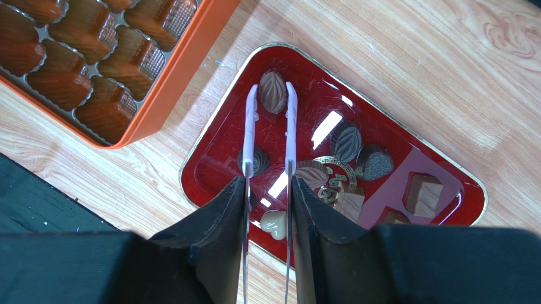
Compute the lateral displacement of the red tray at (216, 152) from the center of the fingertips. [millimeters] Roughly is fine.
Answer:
47 millimeters to the left.
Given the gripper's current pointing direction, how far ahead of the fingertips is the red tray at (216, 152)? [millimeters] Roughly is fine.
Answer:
80 millimeters.
